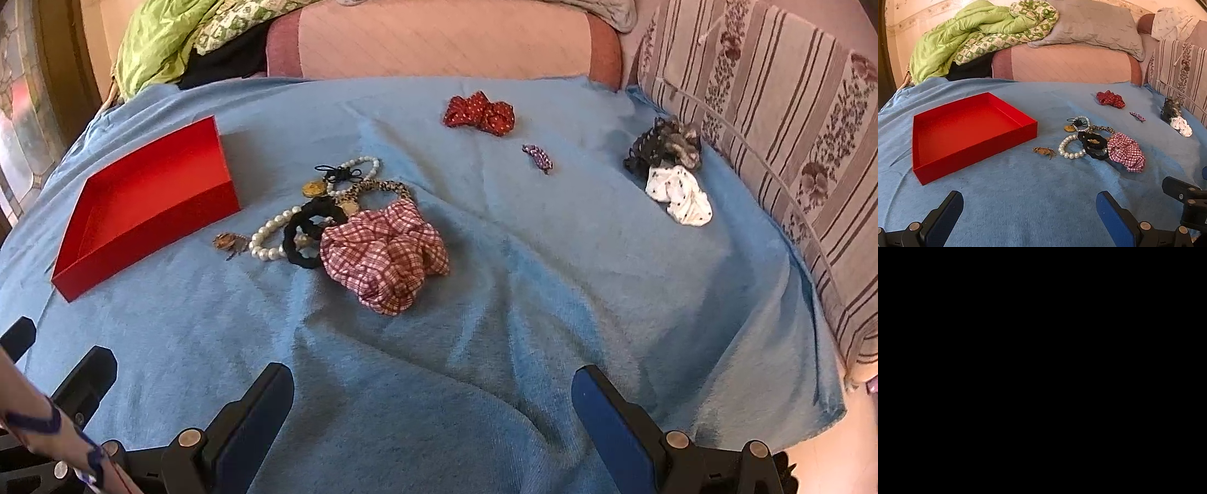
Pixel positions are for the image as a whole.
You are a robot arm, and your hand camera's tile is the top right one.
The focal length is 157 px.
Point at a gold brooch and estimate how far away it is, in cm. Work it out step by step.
Location: (1044, 151)
Opposite edges: (1034, 147), (1054, 155)
Span in the image = sqrt((1054 - 1034)**2 + (155 - 147)**2) = 22 px
Actual span ~ 3.9 cm
Distance from the camera = focal length * actual span / span in the image = 157 * 3.9 / 22 = 27.8 cm
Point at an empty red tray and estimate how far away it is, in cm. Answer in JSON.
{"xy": [970, 132], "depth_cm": 32.7}
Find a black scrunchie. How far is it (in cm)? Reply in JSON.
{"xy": [1094, 144], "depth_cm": 26.7}
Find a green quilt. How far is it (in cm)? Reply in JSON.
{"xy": [975, 37], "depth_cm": 62.4}
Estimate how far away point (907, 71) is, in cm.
59.9
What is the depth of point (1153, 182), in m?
0.200
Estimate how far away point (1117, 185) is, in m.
0.190
